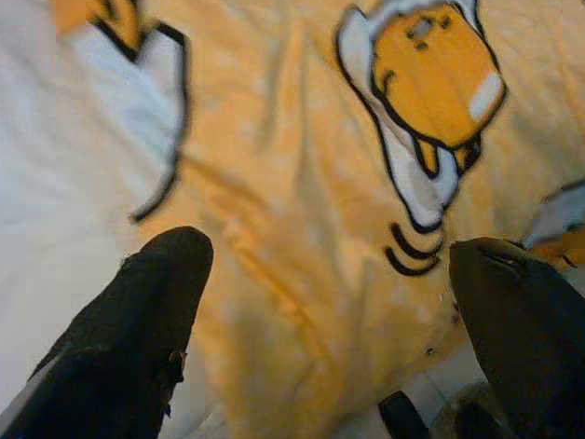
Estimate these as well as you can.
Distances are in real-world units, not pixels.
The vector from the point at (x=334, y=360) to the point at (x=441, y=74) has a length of 8.5 in.
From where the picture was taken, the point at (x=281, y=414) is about 9.3 in away.
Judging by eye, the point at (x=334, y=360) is 9.3 in from the camera.
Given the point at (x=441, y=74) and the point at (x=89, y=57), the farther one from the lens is the point at (x=441, y=74).
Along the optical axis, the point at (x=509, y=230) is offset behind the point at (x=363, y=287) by 1.7 in.
